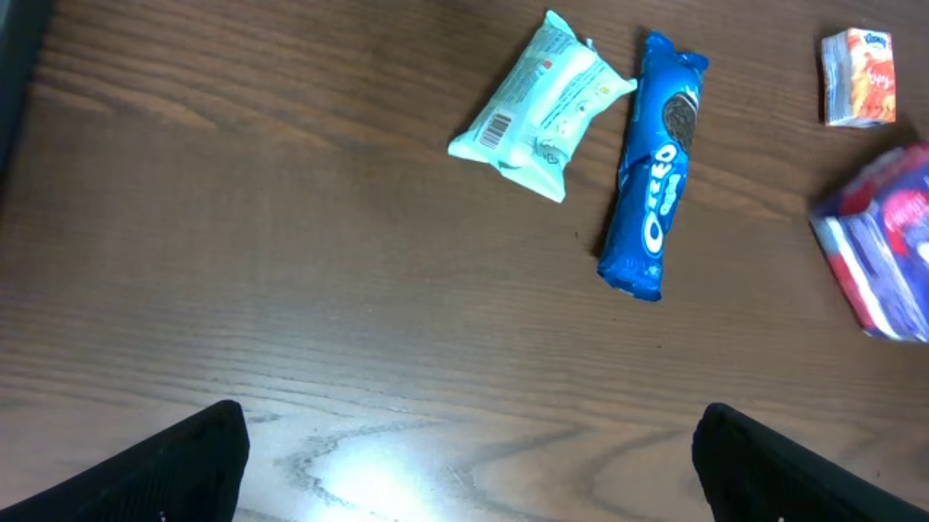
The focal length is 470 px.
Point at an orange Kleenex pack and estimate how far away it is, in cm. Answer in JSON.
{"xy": [860, 74], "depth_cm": 37.1}
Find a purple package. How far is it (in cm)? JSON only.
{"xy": [868, 222], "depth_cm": 34.6}
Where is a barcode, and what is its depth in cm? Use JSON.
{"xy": [491, 135], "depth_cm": 31.0}
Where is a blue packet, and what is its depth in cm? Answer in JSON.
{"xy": [653, 168], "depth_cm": 33.4}
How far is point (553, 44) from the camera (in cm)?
32.0
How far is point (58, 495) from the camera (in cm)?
6.1
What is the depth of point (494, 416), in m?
0.340
